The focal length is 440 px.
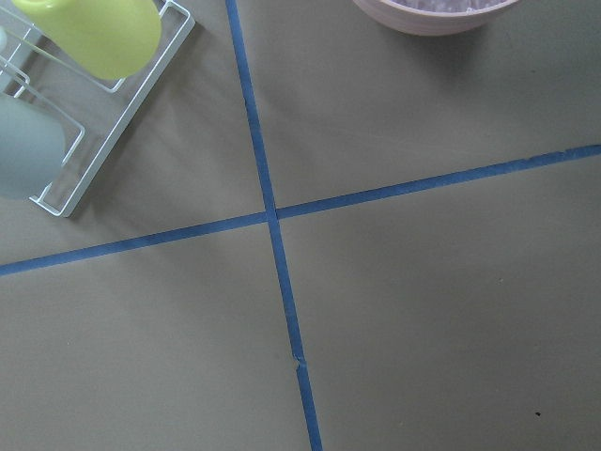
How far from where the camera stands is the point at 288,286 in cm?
39.7

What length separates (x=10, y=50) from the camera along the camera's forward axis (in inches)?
16.48

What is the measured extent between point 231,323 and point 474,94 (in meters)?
0.303

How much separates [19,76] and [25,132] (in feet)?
0.515

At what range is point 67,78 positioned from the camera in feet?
1.373

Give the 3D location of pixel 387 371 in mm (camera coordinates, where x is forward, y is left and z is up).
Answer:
(387, -76, -127)

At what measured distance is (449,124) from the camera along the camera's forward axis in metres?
0.395

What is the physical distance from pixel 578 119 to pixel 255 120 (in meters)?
0.290

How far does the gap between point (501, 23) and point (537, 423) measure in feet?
1.167

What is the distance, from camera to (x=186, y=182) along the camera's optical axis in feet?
1.337

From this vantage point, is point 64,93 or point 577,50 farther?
point 64,93

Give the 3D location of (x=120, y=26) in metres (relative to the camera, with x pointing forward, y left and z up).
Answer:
(0.308, 0.127, 0.142)

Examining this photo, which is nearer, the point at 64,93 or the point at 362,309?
the point at 362,309

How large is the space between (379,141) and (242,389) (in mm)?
257

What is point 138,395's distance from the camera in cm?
40.0

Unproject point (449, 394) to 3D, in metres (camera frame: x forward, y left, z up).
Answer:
(0.382, -0.130, -0.145)

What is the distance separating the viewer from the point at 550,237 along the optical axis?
0.384 m

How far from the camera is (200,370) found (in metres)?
0.398

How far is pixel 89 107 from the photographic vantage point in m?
0.415

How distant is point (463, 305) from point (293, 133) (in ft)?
0.712
